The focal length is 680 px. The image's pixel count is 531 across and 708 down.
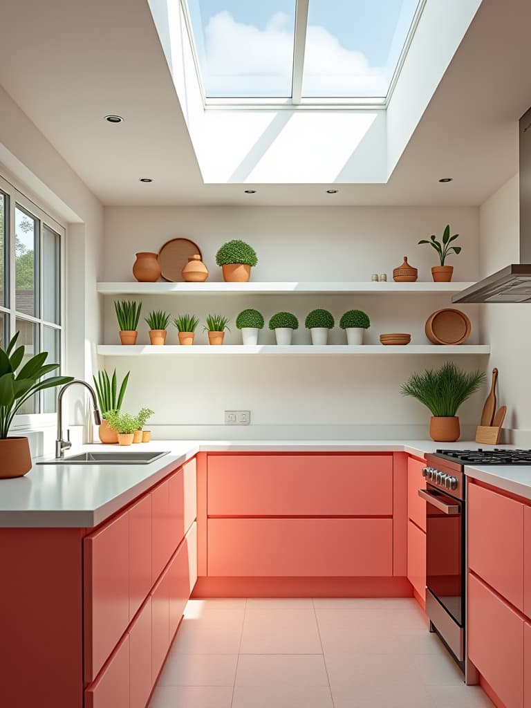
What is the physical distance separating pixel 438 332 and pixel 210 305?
1.42 metres

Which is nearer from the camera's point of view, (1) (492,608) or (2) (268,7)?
(1) (492,608)

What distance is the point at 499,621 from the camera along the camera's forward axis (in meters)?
2.23

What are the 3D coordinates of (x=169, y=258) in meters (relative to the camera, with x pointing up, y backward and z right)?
(0.59, -4.27, -0.60)

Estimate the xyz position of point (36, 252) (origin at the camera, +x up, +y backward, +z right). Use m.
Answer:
(0.51, -3.43, -1.15)

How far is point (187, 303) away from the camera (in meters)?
4.30

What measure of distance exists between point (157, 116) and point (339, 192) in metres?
1.39

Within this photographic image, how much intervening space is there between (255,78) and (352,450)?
79.8 inches

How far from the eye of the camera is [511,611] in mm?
2131

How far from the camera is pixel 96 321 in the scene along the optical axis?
410 centimetres

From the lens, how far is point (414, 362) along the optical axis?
4281 millimetres

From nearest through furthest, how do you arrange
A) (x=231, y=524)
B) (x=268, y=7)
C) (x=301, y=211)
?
(x=268, y=7) < (x=231, y=524) < (x=301, y=211)

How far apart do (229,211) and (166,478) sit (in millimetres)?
2119

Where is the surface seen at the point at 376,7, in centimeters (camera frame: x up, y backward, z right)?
(155, -306, 50)

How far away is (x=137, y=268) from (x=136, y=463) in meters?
1.77

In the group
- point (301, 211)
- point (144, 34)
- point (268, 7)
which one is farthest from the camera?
point (301, 211)

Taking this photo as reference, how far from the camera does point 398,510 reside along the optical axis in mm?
3686

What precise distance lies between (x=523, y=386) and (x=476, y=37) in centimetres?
189

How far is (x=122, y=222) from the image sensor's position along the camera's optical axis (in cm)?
432

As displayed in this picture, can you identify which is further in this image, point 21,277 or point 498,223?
point 498,223

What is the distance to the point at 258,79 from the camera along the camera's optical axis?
140 inches

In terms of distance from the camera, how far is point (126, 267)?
4.30 metres

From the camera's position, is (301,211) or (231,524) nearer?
(231,524)
